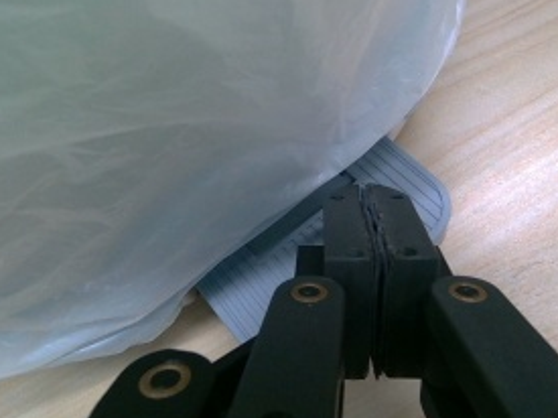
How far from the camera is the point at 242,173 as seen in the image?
0.278 feet

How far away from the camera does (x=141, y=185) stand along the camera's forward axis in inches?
2.83

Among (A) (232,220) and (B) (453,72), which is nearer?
(A) (232,220)

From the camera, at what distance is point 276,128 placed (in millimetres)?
73

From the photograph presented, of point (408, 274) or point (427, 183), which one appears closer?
point (408, 274)

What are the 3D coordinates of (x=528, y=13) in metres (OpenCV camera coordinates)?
(0.097, -0.076, 0.159)

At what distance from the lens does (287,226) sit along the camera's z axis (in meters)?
0.116

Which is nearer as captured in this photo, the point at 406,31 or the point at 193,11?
the point at 193,11

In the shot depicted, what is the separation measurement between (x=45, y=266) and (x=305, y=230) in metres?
0.059

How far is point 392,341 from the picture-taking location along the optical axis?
76mm

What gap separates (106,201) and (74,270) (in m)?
0.018

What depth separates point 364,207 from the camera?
0.095m

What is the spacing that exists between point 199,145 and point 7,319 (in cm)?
4.8

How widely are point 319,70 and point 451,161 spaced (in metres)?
0.089

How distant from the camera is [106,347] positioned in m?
0.101

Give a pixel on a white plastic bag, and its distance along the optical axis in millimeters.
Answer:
(151,112), 56 millimeters

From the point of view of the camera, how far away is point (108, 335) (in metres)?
0.096

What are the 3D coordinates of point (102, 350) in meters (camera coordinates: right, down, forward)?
(-0.038, 0.031, 0.101)
